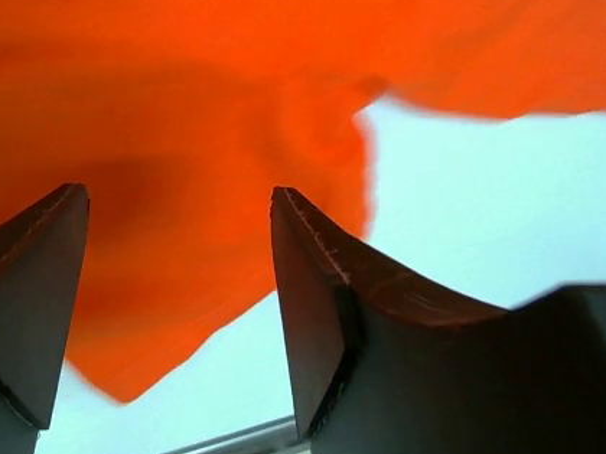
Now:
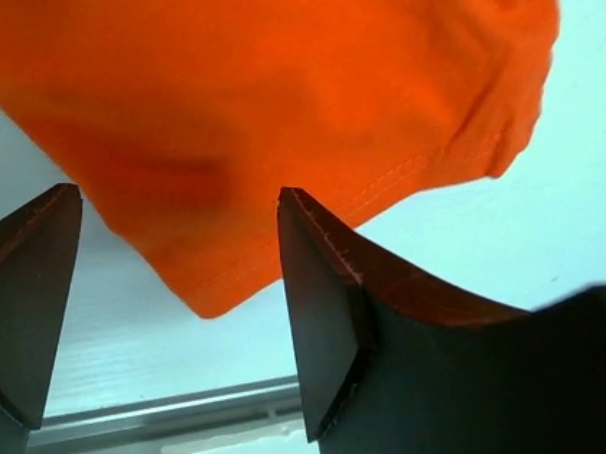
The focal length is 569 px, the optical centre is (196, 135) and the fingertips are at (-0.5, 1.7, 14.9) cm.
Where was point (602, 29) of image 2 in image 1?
[415, 148]
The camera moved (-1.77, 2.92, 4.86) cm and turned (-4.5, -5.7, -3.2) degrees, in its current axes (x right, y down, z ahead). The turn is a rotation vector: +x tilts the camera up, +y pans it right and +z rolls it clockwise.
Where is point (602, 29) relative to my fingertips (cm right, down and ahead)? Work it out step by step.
In image 1: (415, 148)
Lens distortion: small
With the camera's turn undone = (415, 148) rotated by (4.5, 5.7, 3.2) degrees = (483, 117)
Parallax in x = 483 - 602 = -119 px
Pixels from centre = 483 - 196 = 287 px
Depth = (focal length * move right - pixels from centre * move ahead) / parallax = (569 * (-1.77) - 287 * 4.86) / (-119) = (-1007.13 - 1394.82) / (-119) = -2401.95 / (-119) = 20.2 cm
Right of the camera: about 14.6 cm
Down from the camera: about -3.8 cm
Offset = (right, down, depth) - fingertips = (14.6, -3.8, 20.2) - (-0.5, 1.7, 14.9) = (15.1, -5.5, 5.3) cm
Between the fingers? no
